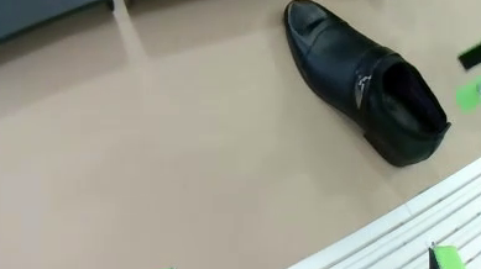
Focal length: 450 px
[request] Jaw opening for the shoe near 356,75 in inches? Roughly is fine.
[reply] The estimated width of the shoe near 356,75 is 4 inches.
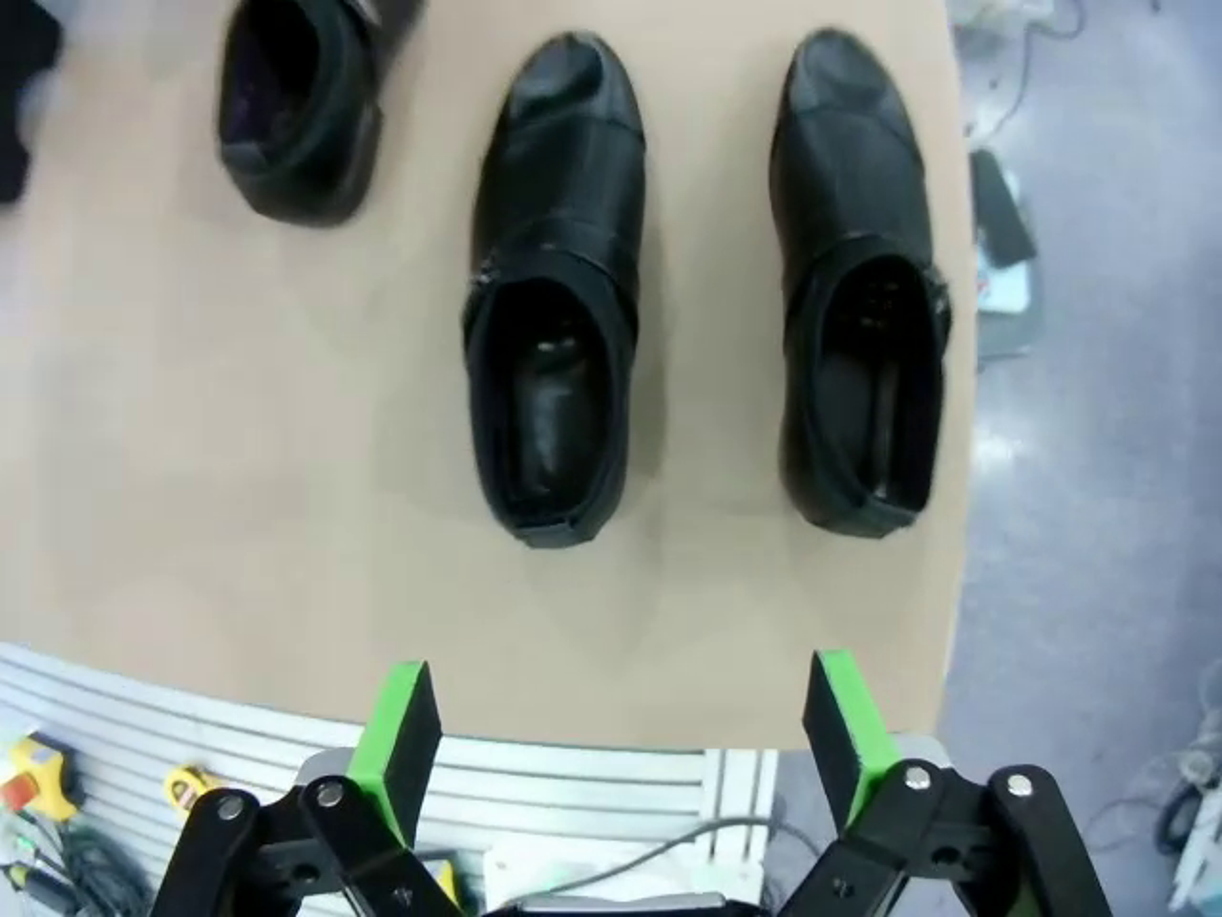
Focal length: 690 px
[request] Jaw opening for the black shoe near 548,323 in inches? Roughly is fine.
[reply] The estimated width of the black shoe near 548,323 is 3 inches.
